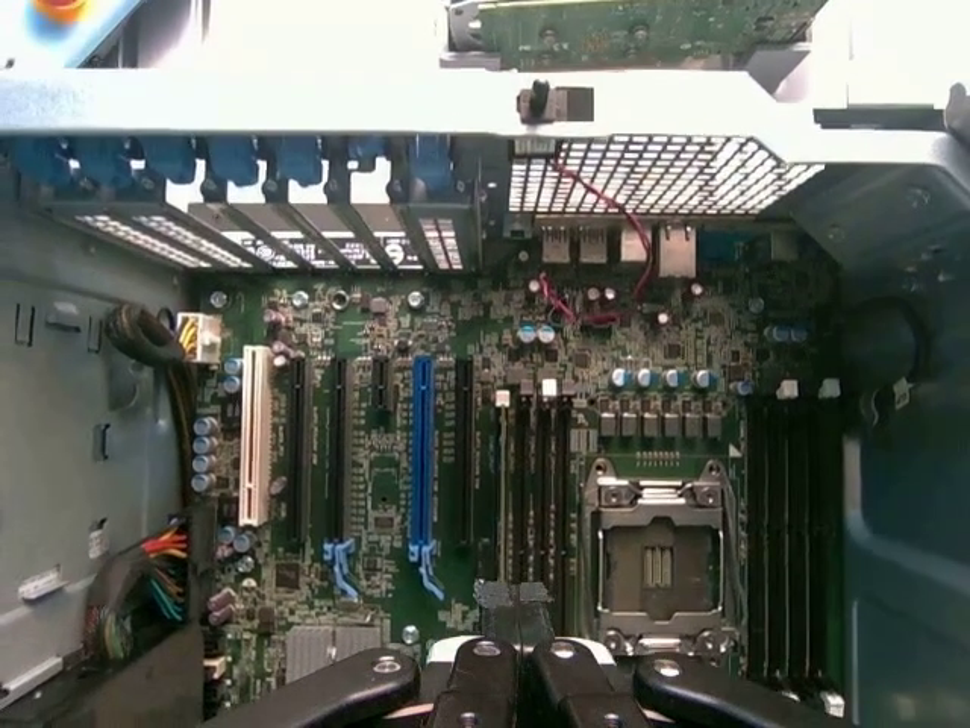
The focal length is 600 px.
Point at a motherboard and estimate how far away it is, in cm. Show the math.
Location: (416, 439)
Opposite edges: (194, 489), (752, 453)
Span in the image = √((752 - 194)² + (489 - 453)²) = 559 px
True span ≈ 27.6 cm
Distance from the camera = focal length · true span / span in the image = 600 · 27.6 / 559 = 29.6 cm
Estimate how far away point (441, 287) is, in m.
0.303
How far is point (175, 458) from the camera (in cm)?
29.6
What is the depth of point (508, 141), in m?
0.165
